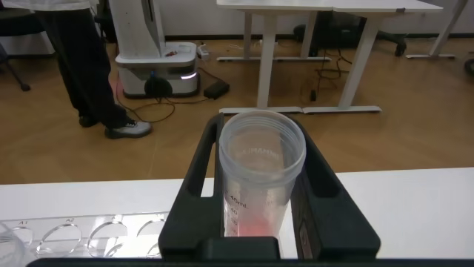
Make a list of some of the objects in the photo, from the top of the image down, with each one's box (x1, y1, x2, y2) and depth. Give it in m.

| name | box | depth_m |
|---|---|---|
| white desk | [406, 0, 467, 59] | 2.392 |
| white mobile robot | [110, 0, 199, 98] | 1.691 |
| black office chair | [293, 11, 407, 56] | 2.679 |
| white power strip | [197, 44, 210, 61] | 2.401 |
| black power adapter | [204, 79, 230, 99] | 1.852 |
| white desk | [0, 168, 474, 259] | 0.283 |

